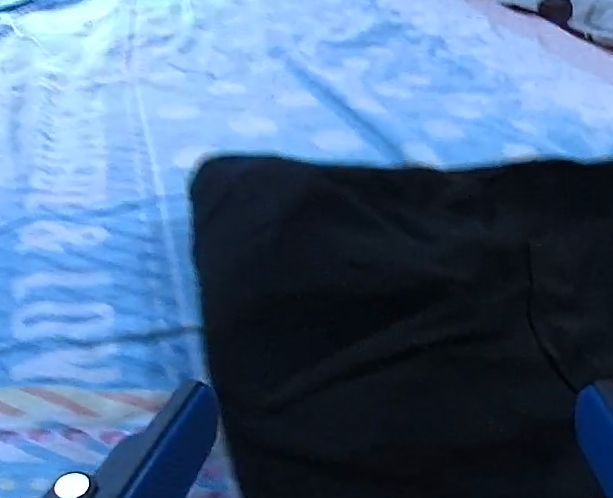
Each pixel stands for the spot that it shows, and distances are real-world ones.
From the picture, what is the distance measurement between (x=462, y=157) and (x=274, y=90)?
0.504 feet

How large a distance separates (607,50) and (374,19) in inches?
19.36

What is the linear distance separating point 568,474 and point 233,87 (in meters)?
0.337

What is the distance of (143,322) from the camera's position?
0.574ft

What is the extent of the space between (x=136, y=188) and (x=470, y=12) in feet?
2.365

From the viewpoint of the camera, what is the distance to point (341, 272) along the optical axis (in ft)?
0.520

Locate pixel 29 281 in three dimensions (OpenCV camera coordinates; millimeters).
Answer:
(-122, 13, 183)

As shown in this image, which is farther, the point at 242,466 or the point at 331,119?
the point at 331,119

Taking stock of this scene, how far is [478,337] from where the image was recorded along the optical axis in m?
0.150

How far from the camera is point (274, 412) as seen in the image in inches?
5.49

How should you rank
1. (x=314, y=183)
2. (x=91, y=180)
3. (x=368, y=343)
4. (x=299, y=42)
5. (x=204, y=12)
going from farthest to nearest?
(x=204, y=12)
(x=299, y=42)
(x=91, y=180)
(x=314, y=183)
(x=368, y=343)

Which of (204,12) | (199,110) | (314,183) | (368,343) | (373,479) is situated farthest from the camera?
(204,12)

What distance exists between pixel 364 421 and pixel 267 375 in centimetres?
3.4

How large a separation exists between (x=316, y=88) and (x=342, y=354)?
27.1 cm

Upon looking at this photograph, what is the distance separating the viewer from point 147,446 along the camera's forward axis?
8.4 cm

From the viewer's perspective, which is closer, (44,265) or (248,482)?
(248,482)

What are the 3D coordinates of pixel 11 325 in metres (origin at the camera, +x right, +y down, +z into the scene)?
(-0.120, 0.029, 0.165)

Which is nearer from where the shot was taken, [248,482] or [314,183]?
[248,482]

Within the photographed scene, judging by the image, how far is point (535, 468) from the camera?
124 millimetres

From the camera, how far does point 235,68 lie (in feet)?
1.274

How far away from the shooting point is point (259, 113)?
324 millimetres

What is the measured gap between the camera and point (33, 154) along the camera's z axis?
262 millimetres

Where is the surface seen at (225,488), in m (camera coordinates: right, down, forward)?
(-0.028, 0.074, 0.135)
